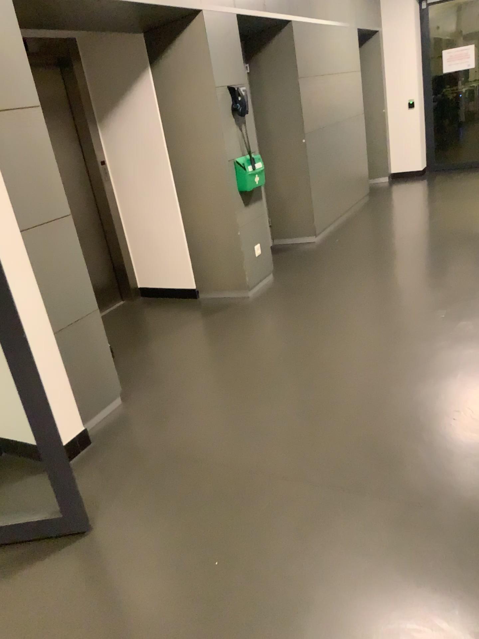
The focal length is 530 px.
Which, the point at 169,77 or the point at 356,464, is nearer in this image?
the point at 356,464

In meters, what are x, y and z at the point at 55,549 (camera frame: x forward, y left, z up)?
(2.05, 0.71, -0.91)

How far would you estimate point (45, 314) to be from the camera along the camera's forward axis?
254cm

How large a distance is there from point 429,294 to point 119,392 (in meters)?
2.23

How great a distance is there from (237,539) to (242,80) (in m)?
3.44

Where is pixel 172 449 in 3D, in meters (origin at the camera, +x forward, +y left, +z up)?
(2.53, 0.31, -0.65)

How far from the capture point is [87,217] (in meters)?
4.52

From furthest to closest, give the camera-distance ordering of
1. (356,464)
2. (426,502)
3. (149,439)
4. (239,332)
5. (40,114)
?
(239,332), (149,439), (40,114), (356,464), (426,502)

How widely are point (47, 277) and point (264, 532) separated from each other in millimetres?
1535

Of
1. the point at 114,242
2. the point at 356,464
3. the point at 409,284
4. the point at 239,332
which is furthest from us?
the point at 114,242

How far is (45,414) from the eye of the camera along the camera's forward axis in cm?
193

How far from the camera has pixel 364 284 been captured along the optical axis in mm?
4219

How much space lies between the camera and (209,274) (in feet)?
14.5

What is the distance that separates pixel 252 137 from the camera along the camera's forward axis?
14.3 feet

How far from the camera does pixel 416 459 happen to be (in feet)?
7.11

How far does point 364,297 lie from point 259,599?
2.64 meters

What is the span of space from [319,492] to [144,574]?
71 cm

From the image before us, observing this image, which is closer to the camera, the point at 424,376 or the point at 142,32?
the point at 424,376

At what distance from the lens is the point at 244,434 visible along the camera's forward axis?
255 cm

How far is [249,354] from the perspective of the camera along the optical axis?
11.1ft

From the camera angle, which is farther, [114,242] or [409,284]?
[114,242]

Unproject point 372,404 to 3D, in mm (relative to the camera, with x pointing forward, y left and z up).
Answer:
(2611, -653, -449)

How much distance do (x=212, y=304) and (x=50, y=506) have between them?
2.37 metres
